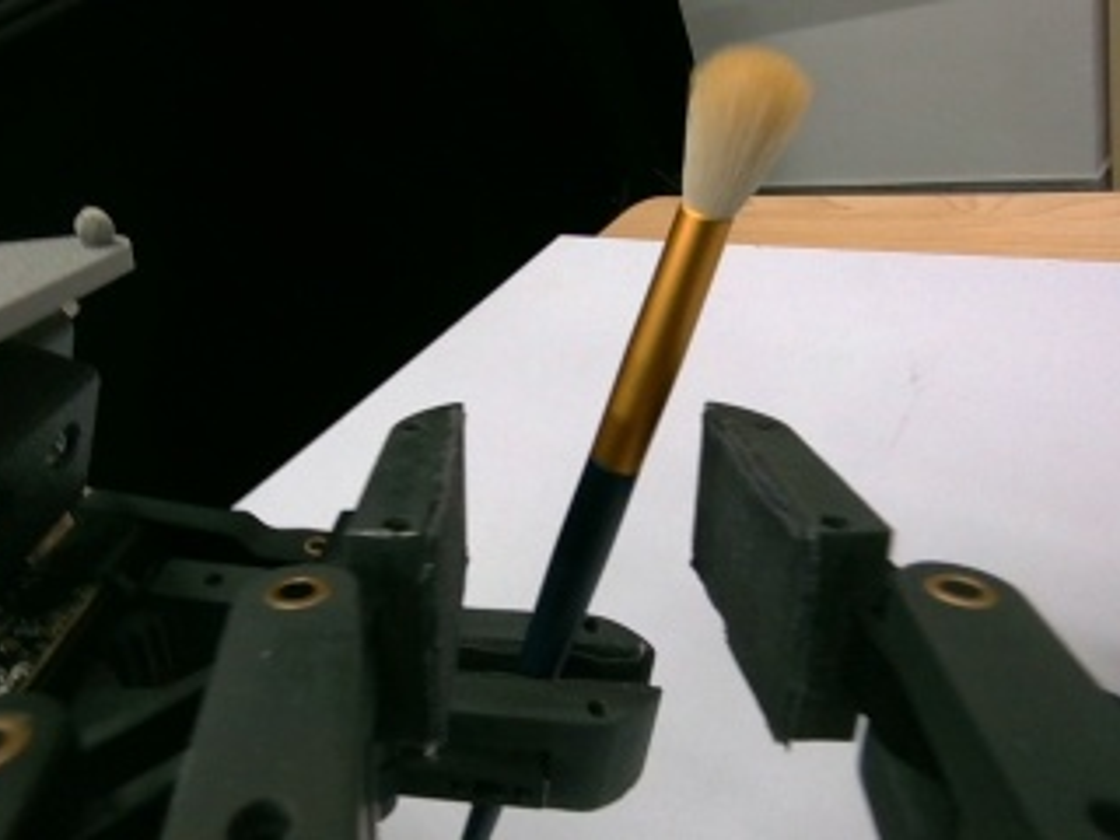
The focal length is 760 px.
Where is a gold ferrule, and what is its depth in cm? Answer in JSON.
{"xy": [698, 236], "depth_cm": 8.7}
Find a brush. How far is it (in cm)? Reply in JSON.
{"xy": [750, 85], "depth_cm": 7.6}
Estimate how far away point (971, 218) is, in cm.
45.2
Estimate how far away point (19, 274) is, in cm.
11.1
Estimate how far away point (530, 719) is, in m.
0.113
